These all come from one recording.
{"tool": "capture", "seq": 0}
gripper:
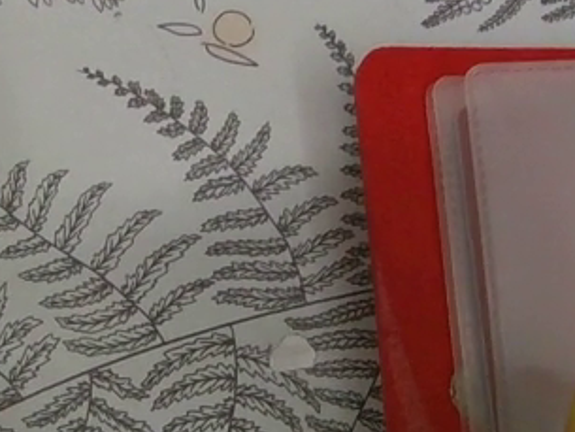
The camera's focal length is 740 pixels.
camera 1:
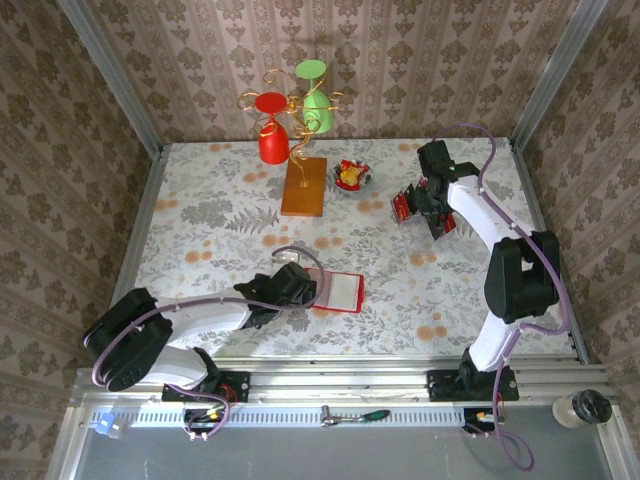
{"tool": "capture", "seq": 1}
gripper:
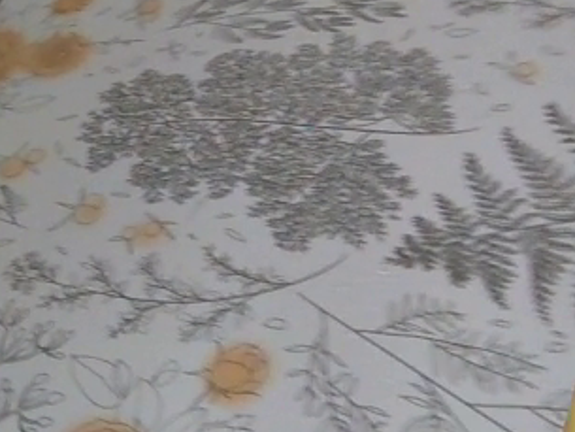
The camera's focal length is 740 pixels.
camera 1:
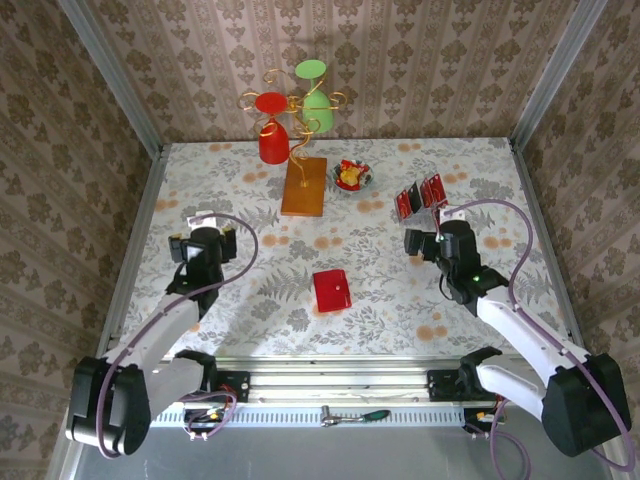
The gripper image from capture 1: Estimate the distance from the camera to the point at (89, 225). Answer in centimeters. 28.8 cm.
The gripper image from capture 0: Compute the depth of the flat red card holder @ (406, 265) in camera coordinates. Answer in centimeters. 11.7 cm.
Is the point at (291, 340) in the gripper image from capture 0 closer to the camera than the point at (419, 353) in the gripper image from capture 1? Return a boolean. True
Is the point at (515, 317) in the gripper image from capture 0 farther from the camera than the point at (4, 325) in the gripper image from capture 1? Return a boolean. False
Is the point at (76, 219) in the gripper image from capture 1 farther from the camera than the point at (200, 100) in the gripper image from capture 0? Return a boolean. True
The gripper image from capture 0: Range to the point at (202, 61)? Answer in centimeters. 13.1 cm.
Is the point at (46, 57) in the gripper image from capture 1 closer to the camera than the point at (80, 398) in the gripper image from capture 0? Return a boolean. False
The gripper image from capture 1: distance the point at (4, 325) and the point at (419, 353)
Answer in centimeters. 14.9 cm.
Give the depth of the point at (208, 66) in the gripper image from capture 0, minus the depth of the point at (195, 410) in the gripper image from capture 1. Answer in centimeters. -11.3 cm.
